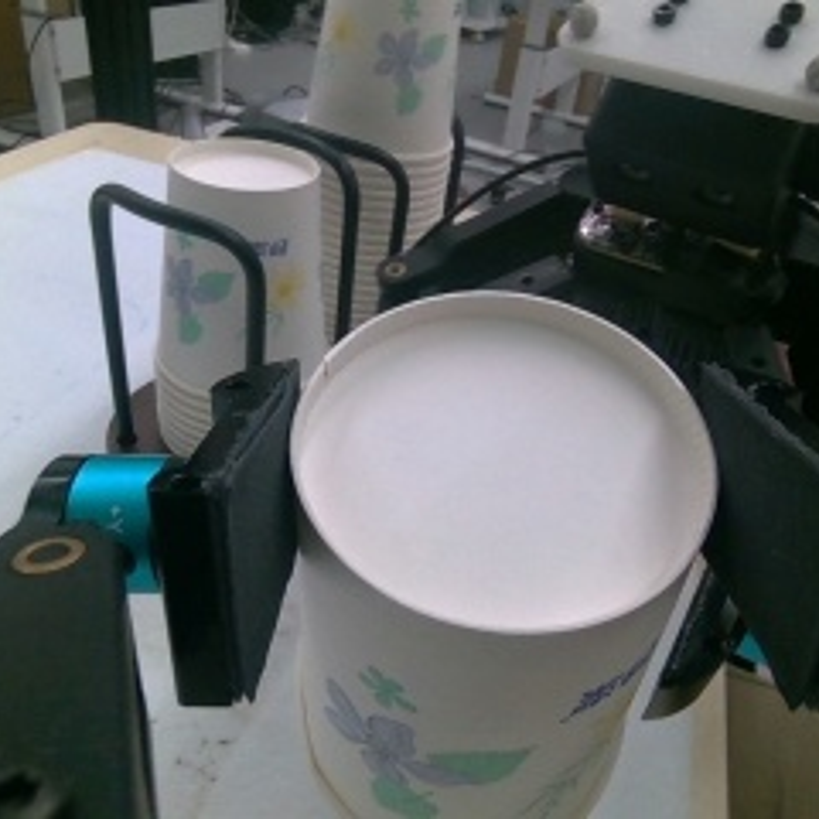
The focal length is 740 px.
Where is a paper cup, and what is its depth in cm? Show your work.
Location: (503, 445)
Endpoints: (302, 554), (694, 554)
Size in pixels = 694 - 302 = 392 px
True size: about 4.4 cm
Depth = focal length * true size / size in pixels = 740 * 4.4 / 392 = 8.3 cm
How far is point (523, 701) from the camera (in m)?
0.080
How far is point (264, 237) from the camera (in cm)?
25.4
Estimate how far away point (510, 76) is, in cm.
318.5
